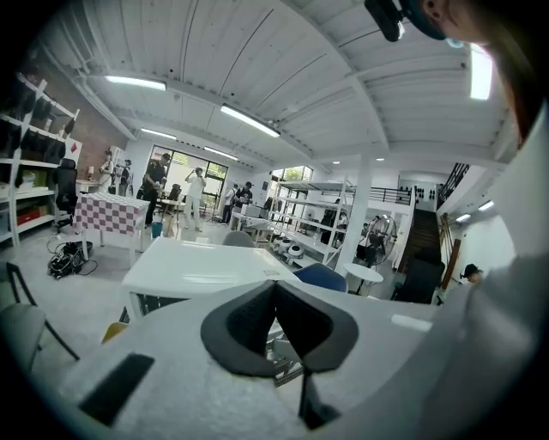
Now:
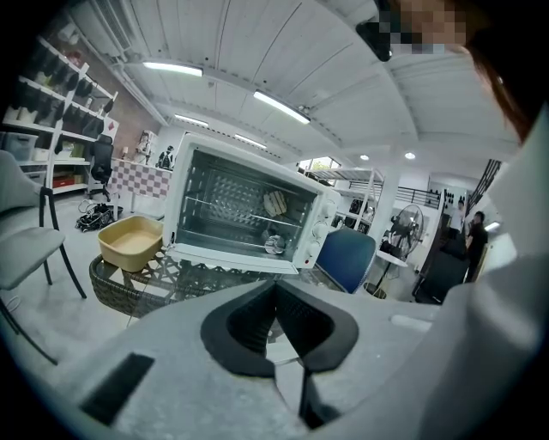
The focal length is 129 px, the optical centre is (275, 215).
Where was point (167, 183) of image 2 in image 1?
[133, 218]
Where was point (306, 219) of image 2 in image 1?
hidden
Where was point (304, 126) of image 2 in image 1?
[275, 139]
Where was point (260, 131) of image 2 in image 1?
[230, 142]
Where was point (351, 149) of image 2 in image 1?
[322, 159]
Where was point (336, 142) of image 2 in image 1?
[307, 153]
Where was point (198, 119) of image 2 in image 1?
[166, 132]
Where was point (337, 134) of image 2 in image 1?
[308, 145]
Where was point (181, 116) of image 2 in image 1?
[148, 130]
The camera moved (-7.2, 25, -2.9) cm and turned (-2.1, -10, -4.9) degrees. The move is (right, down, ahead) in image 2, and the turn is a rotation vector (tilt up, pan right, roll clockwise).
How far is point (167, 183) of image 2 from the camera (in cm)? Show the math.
Match in image 1: (133, 218)
Lens distortion: too large to triangulate
Depth by eye ~ 124.3 cm
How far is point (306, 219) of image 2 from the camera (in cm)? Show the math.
Match in image 1: hidden, so can't triangulate
Depth by eye ~ 35.6 cm
